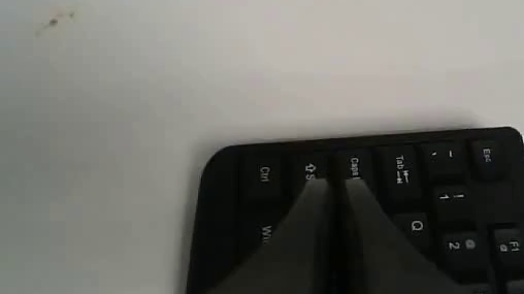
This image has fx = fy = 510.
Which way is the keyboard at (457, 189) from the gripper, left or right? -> right
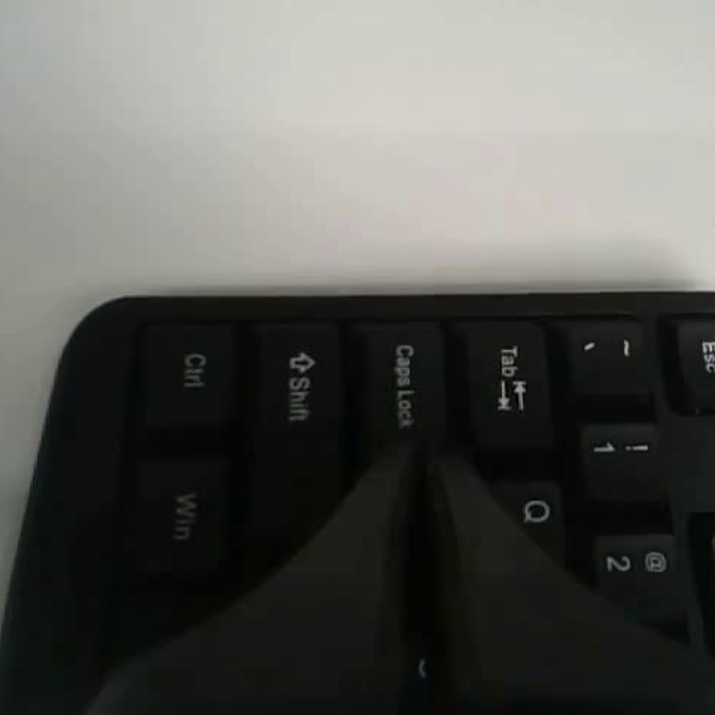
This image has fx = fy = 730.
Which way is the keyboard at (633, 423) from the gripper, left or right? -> right
